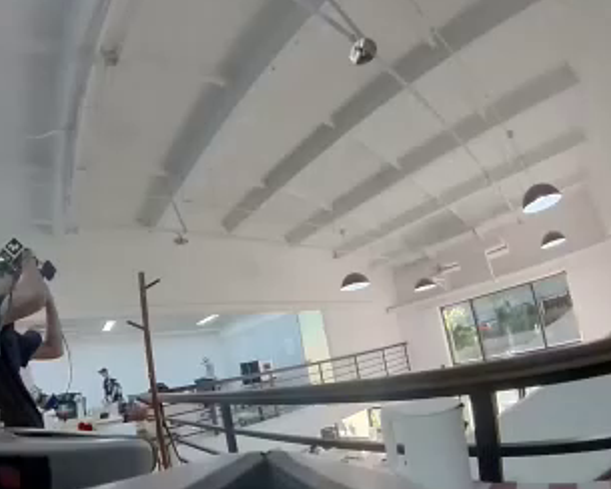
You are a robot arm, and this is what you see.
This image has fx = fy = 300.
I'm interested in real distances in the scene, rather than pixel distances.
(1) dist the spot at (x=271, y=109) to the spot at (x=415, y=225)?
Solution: 415.1 cm
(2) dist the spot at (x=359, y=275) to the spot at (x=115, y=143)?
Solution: 407.1 cm
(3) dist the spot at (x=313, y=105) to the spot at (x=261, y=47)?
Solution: 106.6 cm
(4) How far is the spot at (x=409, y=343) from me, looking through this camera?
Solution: 658.0 cm
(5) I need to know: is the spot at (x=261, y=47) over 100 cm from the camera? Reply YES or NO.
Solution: YES
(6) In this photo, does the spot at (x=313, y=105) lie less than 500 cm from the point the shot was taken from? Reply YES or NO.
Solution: YES
